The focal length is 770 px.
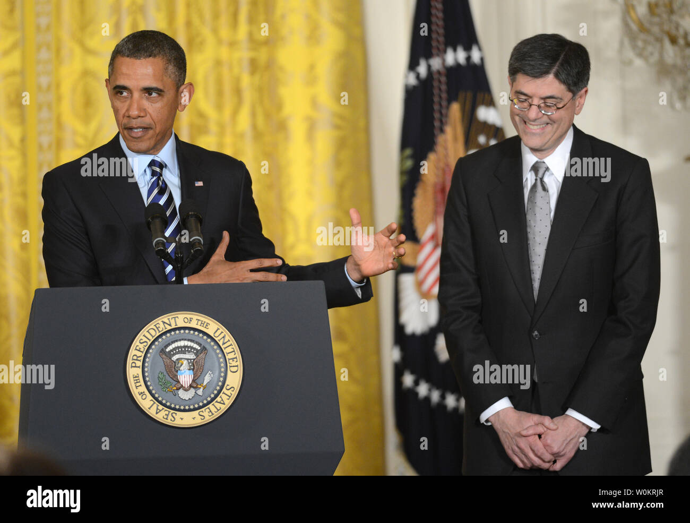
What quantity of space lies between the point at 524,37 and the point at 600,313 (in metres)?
2.20

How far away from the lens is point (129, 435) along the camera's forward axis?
1.70 metres

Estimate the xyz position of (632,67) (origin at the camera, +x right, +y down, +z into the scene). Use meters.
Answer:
(1.54, -1.04, 4.13)

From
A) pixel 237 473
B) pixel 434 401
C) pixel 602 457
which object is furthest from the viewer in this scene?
pixel 434 401

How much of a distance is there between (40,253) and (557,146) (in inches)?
109

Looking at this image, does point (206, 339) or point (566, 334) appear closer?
point (206, 339)

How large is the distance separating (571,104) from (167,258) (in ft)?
4.55

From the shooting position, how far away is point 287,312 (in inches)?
71.5

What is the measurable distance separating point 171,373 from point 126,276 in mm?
694

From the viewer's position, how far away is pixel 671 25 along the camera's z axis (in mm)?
4113

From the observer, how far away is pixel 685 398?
161 inches

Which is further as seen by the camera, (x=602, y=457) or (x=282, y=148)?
(x=282, y=148)

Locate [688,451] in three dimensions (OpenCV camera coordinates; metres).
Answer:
(0.98, 0.54, 2.19)

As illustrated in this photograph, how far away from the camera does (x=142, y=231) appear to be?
2369 millimetres

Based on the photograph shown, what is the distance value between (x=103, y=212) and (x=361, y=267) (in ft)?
2.71

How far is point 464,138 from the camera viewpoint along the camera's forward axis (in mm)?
3900

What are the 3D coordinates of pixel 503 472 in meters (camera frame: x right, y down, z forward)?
(0.48, 0.64, 2.32)

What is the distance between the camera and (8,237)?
13.1 feet

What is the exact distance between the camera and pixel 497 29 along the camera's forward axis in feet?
13.5

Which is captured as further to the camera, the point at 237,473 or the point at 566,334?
the point at 566,334

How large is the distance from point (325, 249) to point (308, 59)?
101cm

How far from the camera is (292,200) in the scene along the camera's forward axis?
4078 mm

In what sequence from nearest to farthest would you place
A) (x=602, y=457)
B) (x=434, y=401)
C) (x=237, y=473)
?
1. (x=237, y=473)
2. (x=602, y=457)
3. (x=434, y=401)
